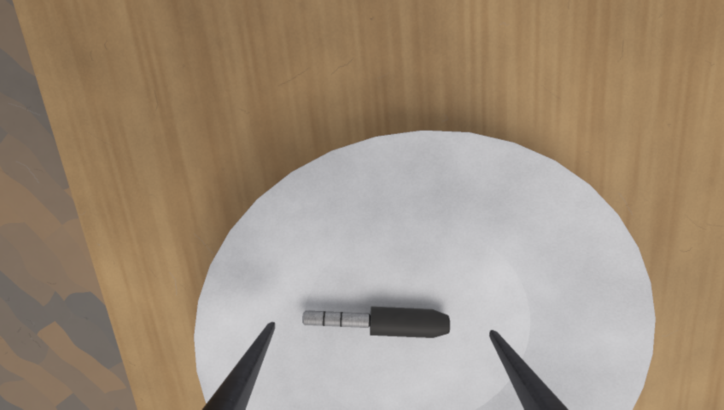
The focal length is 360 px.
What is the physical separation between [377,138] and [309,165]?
0.026 m

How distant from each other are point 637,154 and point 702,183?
0.108 ft

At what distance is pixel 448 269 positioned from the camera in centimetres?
15.9

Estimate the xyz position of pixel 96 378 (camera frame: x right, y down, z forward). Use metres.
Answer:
(-0.133, 0.087, 0.179)

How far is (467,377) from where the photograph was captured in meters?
0.173

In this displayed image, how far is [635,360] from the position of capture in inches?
5.86

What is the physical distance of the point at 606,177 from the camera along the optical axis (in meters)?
0.153

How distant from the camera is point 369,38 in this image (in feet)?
0.459

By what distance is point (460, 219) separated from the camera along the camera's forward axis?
0.152m

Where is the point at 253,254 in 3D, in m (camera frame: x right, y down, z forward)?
(-0.043, 0.019, 0.141)

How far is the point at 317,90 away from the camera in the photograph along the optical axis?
14.5 centimetres

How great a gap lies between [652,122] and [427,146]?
10.0 centimetres

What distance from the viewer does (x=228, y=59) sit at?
142 millimetres

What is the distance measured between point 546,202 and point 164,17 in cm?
16.4

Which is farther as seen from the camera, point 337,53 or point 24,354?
point 24,354

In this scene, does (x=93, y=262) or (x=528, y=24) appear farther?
(x=93, y=262)

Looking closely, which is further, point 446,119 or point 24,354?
point 24,354
